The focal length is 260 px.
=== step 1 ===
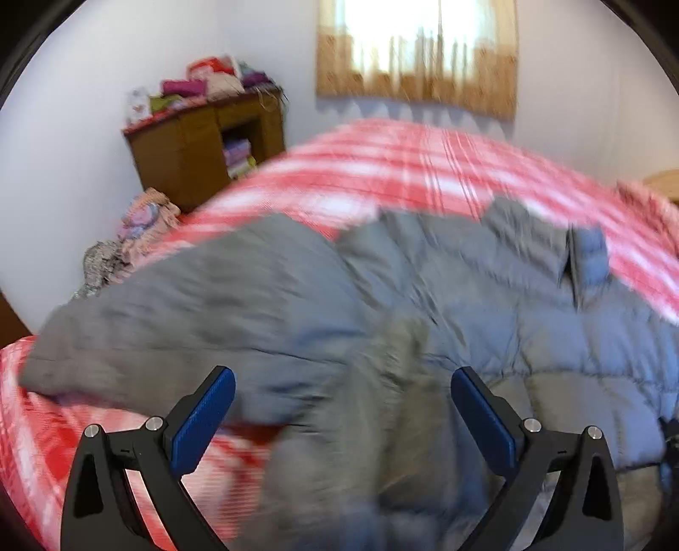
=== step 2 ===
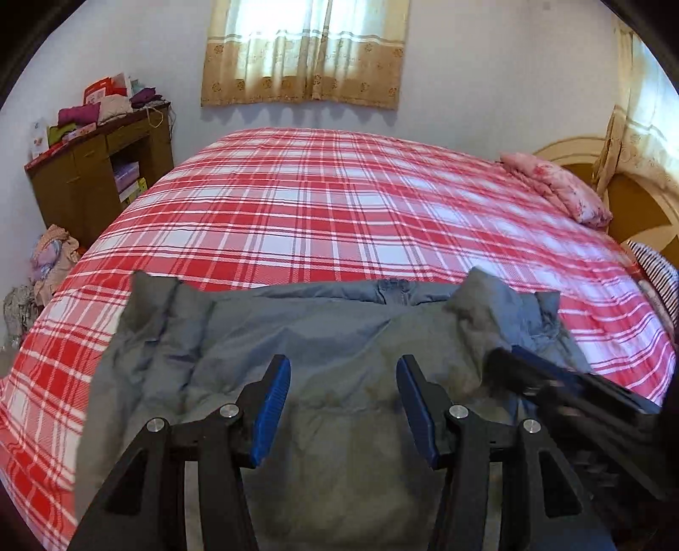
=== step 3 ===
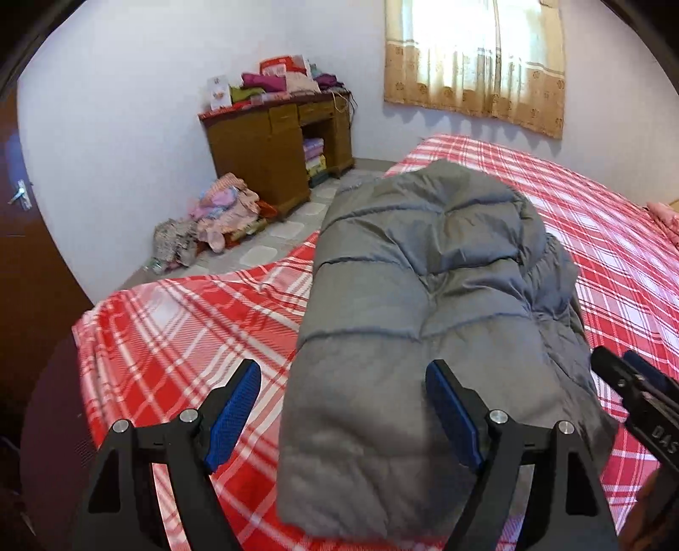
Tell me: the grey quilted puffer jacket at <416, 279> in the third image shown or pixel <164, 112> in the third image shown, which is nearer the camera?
the grey quilted puffer jacket at <416, 279> in the third image shown
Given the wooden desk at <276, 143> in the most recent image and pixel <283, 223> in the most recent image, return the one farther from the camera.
pixel <283, 223> in the most recent image
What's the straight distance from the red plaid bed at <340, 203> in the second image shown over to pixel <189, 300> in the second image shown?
~34.7 cm
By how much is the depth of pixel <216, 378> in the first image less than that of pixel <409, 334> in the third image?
4.7 cm
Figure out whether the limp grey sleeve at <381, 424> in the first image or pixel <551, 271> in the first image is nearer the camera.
the limp grey sleeve at <381, 424> in the first image
